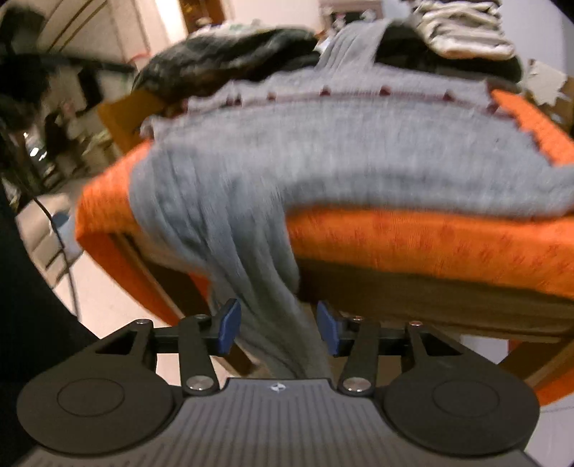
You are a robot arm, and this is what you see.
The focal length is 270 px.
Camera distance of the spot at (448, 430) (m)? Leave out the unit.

0.036

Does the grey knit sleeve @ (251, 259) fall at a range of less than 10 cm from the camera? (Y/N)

N

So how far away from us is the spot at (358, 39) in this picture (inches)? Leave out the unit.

19.8

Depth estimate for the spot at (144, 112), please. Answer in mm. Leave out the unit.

607

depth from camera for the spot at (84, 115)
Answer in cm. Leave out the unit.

308.4

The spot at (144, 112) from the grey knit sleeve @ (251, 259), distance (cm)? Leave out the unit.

65.2

